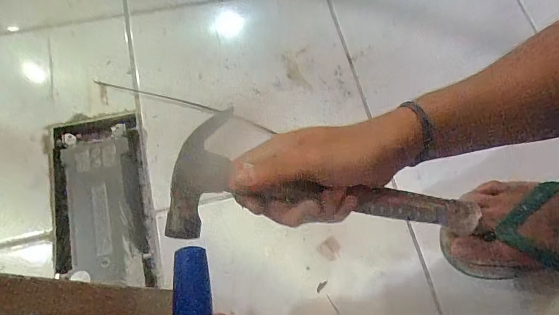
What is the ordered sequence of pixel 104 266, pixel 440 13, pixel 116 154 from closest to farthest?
pixel 104 266 → pixel 116 154 → pixel 440 13

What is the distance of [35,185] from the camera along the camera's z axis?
441mm

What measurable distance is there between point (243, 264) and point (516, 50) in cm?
34.3

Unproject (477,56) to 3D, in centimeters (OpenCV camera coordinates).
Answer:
(30.9, -15.8, 57.5)

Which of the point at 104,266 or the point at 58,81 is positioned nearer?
the point at 104,266

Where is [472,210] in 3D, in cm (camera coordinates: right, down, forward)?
(17.7, 4.9, 33.8)

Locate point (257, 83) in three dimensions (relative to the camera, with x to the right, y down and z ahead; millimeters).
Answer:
(-30, -104, 518)

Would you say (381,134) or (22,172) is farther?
(22,172)

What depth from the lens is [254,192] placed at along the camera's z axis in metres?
0.279

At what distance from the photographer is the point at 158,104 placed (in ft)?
1.612

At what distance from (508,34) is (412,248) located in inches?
15.82

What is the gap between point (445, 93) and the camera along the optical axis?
1.031 feet

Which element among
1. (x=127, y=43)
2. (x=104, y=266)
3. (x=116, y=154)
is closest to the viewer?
(x=104, y=266)

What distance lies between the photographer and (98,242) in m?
0.430

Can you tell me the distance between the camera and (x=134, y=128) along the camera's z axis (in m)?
0.484

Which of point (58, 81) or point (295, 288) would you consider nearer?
point (295, 288)

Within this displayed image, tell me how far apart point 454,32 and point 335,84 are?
22.9 centimetres

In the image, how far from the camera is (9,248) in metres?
0.417

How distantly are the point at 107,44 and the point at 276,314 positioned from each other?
0.423 m

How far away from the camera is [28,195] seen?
1.434ft

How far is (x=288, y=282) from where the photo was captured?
426mm

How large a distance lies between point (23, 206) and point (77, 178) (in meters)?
0.064

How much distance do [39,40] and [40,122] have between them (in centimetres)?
12.6
